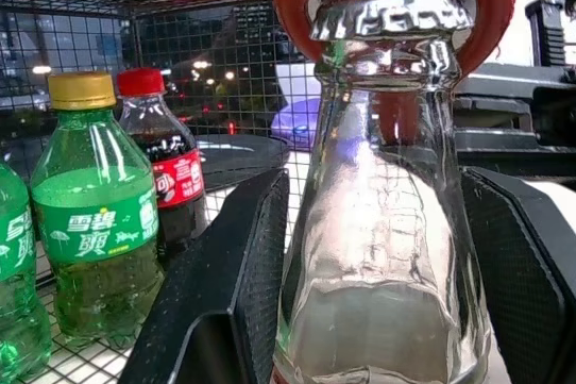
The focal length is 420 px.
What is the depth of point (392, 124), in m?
0.087
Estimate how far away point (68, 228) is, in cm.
21.6
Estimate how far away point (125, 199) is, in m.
0.228
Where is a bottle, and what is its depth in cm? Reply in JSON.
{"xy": [94, 192], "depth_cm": 21.8}
